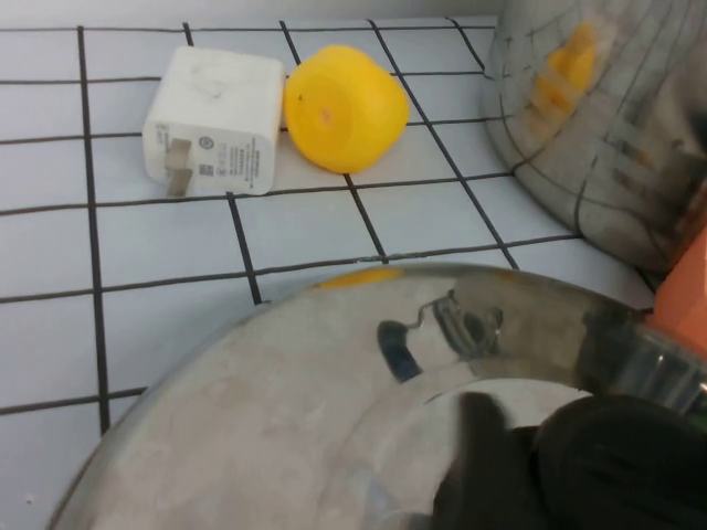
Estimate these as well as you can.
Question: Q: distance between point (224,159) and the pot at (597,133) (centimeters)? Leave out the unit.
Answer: 13.1

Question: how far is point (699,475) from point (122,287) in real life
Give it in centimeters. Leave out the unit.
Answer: 16.3

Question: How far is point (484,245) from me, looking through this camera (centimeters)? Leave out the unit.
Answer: 24.7

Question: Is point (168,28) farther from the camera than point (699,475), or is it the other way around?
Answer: point (168,28)

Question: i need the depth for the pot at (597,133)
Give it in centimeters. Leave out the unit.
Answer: 23.7

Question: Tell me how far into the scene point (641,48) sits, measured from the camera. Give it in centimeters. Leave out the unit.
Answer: 21.2

